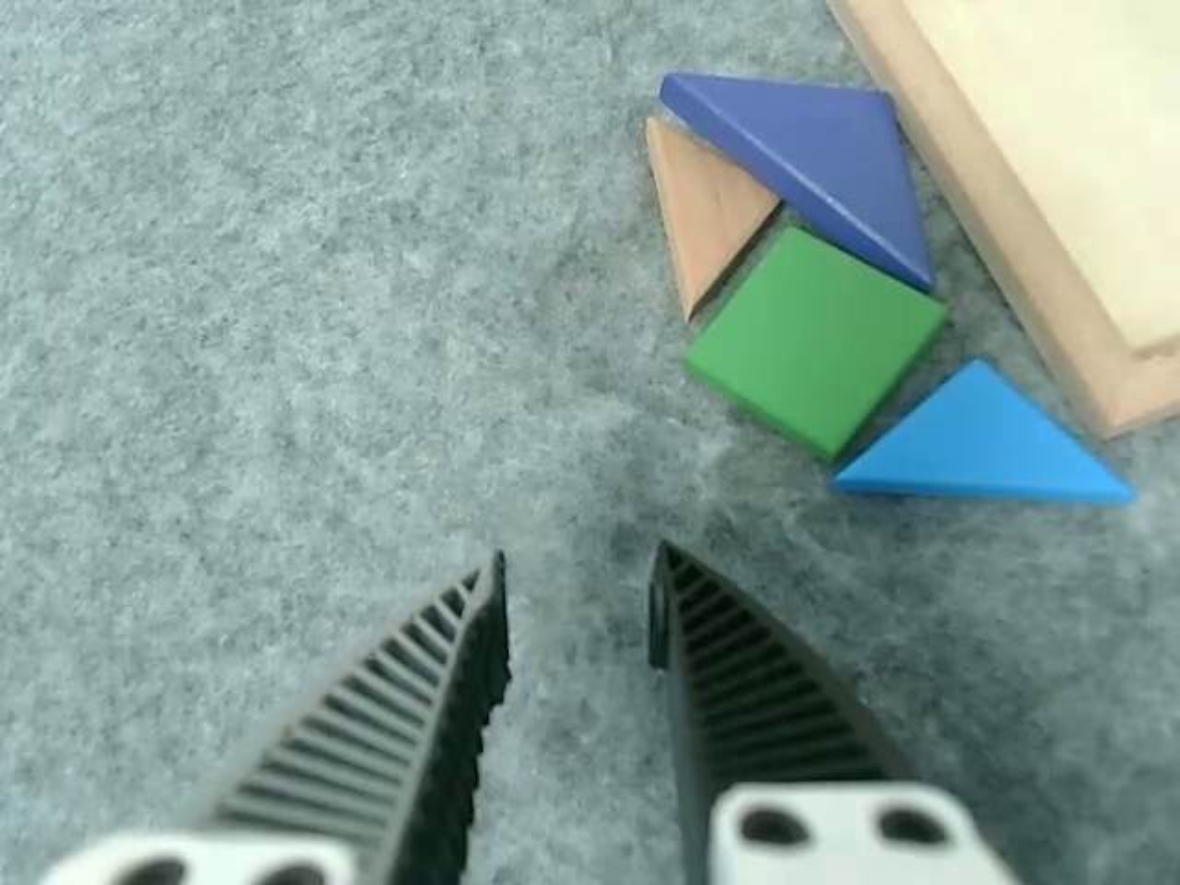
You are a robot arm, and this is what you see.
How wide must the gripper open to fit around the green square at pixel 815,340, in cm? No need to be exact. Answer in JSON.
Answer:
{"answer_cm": 3}
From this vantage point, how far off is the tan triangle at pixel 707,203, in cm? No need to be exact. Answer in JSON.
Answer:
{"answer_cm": 16}
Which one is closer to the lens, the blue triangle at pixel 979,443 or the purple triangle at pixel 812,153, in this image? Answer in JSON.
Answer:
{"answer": "blue triangle"}
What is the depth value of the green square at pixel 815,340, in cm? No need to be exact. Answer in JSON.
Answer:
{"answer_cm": 15}
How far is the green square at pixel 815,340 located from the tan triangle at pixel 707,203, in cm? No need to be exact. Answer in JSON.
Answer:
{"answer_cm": 4}
